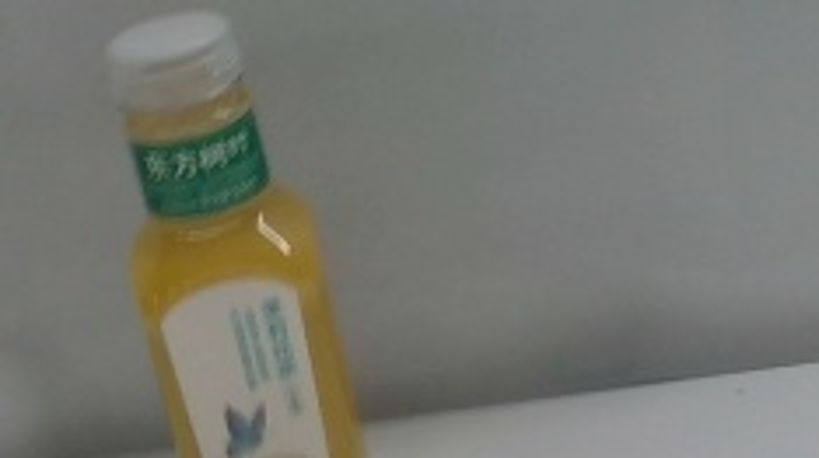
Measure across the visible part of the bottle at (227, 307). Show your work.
Real size ≈ 5.9 cm
Opposite edges: (146, 325), (324, 286)
Apparent size = √((324 − 146)² + (325 − 286)²) = 182 px
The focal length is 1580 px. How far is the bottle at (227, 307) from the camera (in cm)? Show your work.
Distance = focal length × real size / apparent size = 1580 × 5.9 / 182 = 51.2 cm
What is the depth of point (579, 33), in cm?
62.1
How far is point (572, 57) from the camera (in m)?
0.625
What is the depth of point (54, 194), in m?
0.638
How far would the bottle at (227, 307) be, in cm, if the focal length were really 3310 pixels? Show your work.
Distance = focal length × real size / apparent size = 3310 × 5.9 / 182 = 107.3 cm
